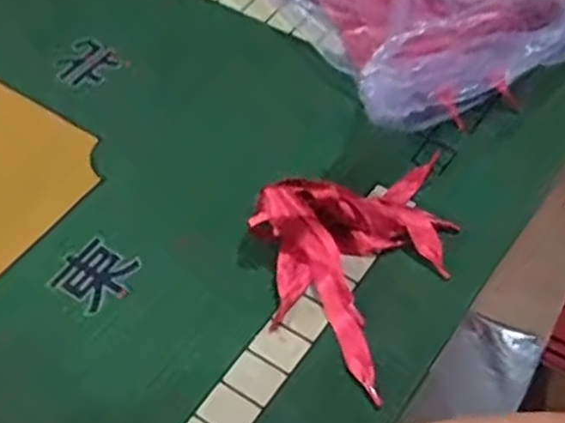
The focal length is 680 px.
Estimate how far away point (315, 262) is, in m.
0.50
